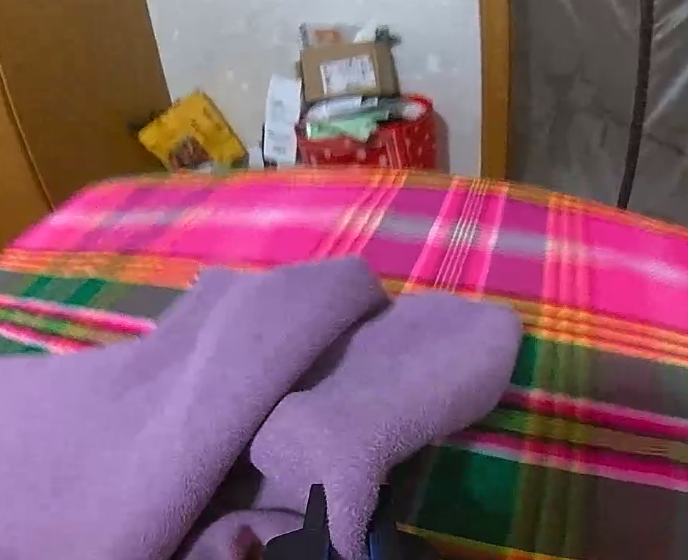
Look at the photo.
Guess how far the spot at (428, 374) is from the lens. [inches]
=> 6.2 inches
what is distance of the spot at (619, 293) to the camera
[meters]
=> 0.234 meters
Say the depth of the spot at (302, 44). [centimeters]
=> 107.7 centimeters
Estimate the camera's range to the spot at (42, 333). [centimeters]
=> 27.3 centimeters
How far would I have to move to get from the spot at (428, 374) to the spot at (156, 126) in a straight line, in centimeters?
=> 129.3 centimeters
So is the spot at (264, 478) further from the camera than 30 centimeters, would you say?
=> No
